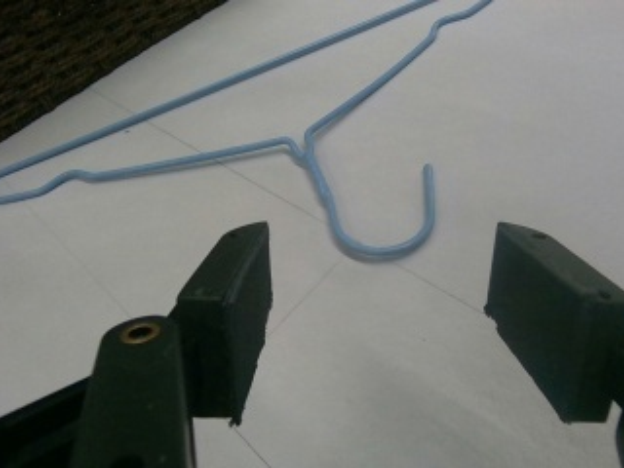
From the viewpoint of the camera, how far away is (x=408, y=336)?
16.2 centimetres

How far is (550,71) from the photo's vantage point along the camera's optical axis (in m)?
0.24

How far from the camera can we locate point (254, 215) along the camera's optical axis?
8.76 inches

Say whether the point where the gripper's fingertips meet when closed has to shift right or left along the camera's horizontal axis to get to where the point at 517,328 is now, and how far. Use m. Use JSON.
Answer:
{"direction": "right", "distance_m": 0.027}

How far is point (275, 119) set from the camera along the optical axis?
27.0 centimetres

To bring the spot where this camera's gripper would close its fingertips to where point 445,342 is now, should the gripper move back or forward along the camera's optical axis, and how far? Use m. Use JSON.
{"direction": "forward", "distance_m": 0.046}

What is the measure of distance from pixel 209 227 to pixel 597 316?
0.19 m

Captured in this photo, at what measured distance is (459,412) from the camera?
0.14 metres

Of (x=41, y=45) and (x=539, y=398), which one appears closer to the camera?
(x=539, y=398)

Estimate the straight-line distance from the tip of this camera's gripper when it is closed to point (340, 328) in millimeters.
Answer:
68

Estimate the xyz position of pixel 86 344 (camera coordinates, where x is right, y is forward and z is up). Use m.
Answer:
(-0.101, 0.196, -0.050)

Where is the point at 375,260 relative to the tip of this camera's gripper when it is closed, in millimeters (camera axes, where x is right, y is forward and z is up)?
(12, 76, -3)

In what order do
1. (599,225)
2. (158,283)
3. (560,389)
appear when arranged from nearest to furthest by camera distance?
(560,389)
(599,225)
(158,283)

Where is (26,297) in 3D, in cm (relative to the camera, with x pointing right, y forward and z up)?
(-14.4, 22.3, -3.2)

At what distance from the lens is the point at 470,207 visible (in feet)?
0.63

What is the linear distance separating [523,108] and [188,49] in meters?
0.27

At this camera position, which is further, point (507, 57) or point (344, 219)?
point (507, 57)

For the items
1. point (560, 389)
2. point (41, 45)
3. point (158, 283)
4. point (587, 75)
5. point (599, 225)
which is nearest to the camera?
point (560, 389)

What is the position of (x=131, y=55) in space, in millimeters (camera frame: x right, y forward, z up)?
(-152, 367, 151)

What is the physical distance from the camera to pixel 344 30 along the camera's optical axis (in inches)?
12.72

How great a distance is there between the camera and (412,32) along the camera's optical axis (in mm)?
300

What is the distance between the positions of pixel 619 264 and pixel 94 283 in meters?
0.24

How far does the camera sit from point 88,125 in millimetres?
316

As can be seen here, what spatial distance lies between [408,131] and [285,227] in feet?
0.29

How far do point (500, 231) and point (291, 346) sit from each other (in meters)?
0.10

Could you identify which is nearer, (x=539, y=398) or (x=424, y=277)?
(x=539, y=398)

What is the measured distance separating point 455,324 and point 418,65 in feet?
0.61
